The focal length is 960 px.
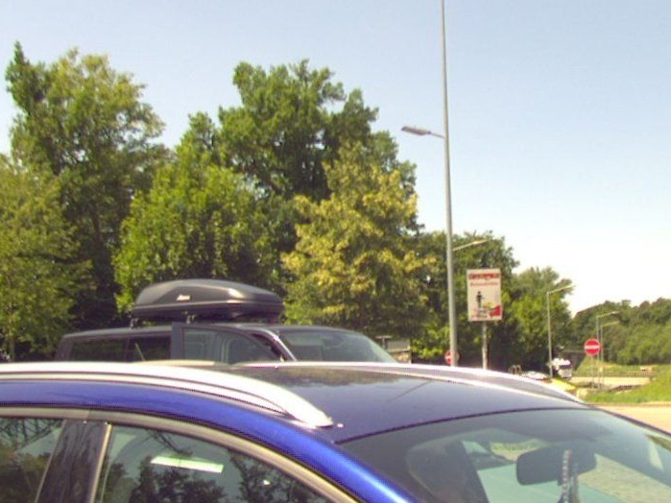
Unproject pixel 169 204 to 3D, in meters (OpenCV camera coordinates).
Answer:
(-5.98, -1.57, 34.53)

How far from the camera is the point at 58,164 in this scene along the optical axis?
46.0 m

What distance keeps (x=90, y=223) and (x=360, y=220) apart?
24.5 m

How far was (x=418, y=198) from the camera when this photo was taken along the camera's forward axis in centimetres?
2473

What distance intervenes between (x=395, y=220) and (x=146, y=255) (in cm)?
1308

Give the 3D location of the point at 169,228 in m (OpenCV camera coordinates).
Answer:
(-6.02, -0.74, 34.72)

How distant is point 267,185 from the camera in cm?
7376

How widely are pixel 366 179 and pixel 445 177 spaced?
10.9 ft

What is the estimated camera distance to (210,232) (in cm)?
3491

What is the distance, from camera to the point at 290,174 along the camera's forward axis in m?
74.3

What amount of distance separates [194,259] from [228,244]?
1602 millimetres

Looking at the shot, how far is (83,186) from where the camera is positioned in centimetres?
4384

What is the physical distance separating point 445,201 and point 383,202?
3539 mm

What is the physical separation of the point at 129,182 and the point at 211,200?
929 inches

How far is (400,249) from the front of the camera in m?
24.5

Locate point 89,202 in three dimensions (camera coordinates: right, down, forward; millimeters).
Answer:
(-11874, -2265, 46251)

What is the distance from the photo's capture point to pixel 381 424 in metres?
2.51

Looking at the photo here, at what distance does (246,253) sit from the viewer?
115ft
